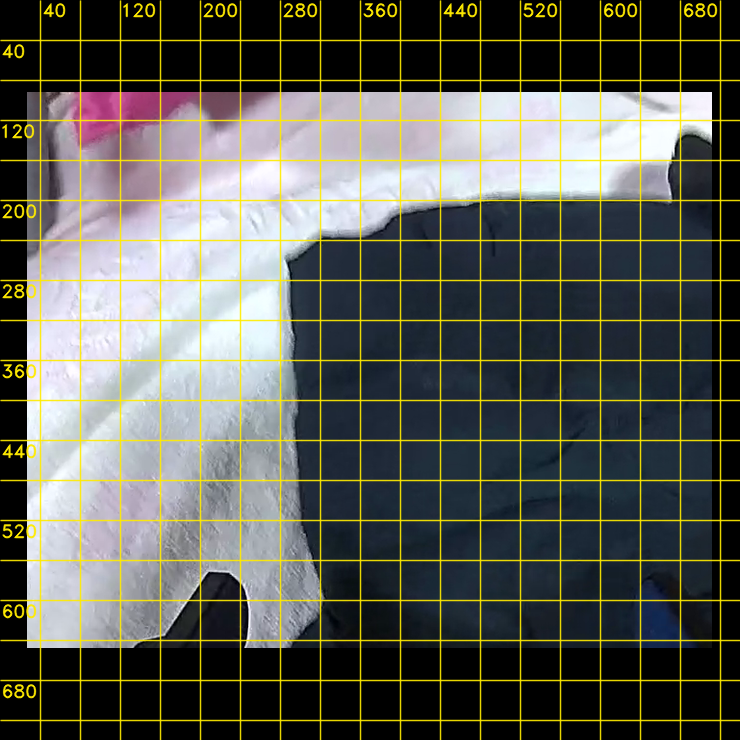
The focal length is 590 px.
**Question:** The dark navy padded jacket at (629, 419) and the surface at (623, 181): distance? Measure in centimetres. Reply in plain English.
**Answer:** Around 24.3 cm, point to point.

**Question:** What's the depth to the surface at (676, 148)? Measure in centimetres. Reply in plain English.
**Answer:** It's roughly 27.7 cm from the lens.

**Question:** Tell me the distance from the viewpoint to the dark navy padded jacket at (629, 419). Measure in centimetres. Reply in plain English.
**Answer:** 15.2 cm or so.

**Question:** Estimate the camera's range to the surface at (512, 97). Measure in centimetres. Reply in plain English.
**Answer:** The camera is 37.1 cm from the surface at (512, 97).

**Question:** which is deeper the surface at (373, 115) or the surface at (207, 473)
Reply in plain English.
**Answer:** The surface at (373, 115).

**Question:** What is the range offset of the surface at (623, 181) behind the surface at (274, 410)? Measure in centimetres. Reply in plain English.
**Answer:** About 10.8 cm.

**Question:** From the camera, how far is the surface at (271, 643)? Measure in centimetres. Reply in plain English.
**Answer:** It's about 16.4 cm away.

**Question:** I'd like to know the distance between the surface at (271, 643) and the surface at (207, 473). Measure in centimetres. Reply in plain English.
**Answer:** Straight line: 6.9 cm.

